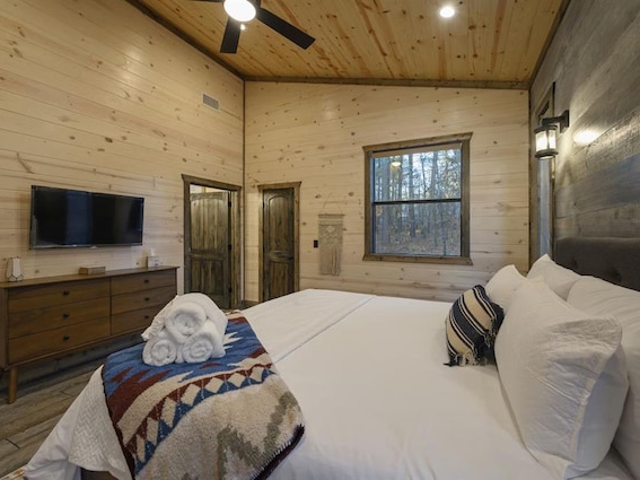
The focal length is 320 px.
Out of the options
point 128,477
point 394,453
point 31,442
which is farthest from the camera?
point 31,442

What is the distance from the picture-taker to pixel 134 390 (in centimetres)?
111

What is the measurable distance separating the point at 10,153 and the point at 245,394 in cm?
309

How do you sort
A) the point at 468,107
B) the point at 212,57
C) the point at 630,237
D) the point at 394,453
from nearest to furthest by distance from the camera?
1. the point at 394,453
2. the point at 630,237
3. the point at 468,107
4. the point at 212,57

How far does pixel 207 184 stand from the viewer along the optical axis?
4575 millimetres

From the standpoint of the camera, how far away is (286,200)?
4955 millimetres

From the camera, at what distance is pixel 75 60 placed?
3118 millimetres

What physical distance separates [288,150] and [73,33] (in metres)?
2.62

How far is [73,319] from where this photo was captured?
2.75 m

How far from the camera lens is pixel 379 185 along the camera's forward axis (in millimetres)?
4321

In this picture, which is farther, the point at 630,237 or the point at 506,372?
the point at 630,237

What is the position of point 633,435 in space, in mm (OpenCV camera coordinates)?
(765, 475, 751)

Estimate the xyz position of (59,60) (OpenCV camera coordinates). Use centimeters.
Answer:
(-237, -164, 300)

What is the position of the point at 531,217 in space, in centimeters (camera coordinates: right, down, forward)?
(231, -25, 341)

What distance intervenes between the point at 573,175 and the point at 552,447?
1.82 meters

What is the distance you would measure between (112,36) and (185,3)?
2.74 feet

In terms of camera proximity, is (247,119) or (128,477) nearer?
(128,477)

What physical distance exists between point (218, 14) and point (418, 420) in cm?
417

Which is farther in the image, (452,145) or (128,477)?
(452,145)

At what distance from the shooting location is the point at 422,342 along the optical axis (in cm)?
164

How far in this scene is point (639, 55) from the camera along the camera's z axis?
1.23 meters

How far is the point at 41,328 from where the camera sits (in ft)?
8.39

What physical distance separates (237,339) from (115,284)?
211cm
